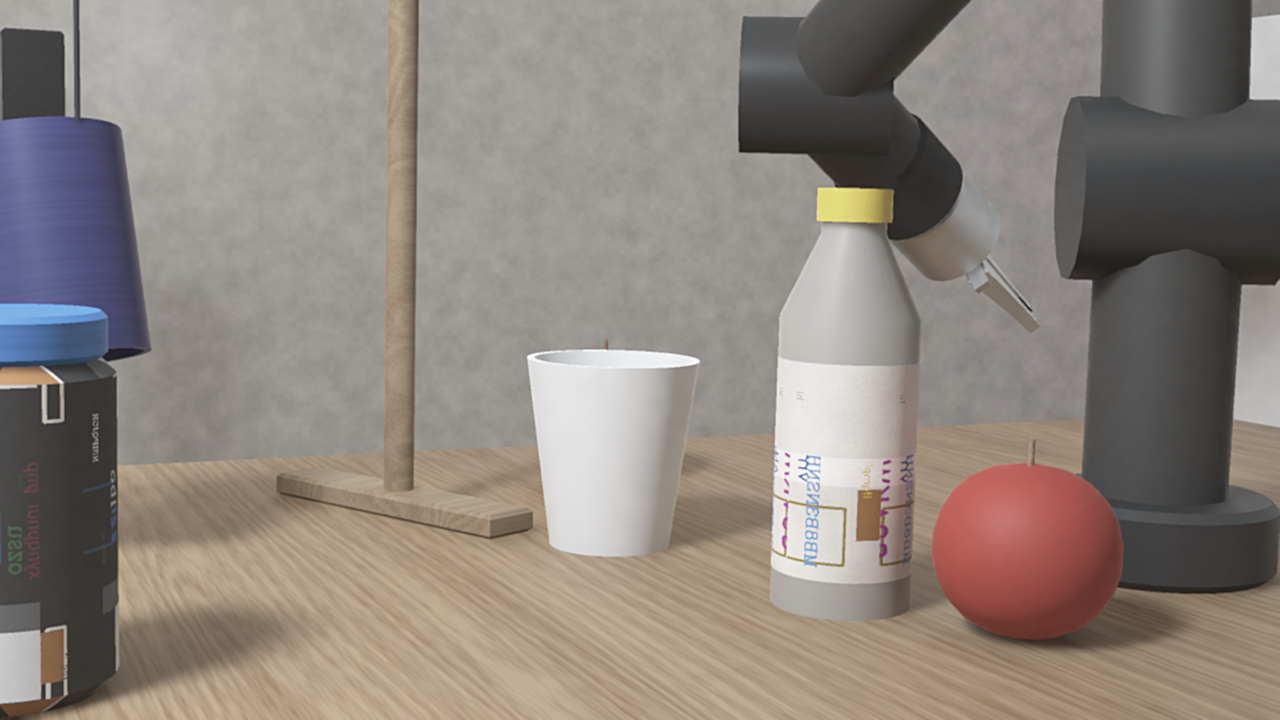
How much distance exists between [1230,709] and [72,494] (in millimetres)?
380

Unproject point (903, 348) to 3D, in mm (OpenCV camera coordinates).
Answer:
(103, -4, 620)

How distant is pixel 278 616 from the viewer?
61.0 cm

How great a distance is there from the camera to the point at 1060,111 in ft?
13.791

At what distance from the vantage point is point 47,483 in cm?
48.1

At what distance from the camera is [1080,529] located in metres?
0.577

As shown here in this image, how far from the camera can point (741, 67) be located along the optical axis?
36.71 inches

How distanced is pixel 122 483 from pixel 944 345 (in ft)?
11.465

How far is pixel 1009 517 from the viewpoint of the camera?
1.901ft

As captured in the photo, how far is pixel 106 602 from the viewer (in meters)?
0.505

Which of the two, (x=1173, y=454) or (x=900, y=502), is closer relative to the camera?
(x=900, y=502)

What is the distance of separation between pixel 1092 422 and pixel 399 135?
1.182 feet

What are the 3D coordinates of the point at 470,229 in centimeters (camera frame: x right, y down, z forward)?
(-41.1, -31.7, 384.1)

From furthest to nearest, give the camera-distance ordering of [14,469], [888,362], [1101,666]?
[888,362]
[1101,666]
[14,469]

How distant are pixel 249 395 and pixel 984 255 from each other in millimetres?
2946

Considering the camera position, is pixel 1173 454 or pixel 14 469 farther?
pixel 1173 454

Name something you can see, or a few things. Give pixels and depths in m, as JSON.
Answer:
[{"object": "cup", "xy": [611, 446], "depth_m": 0.713}]

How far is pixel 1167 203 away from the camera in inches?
26.63
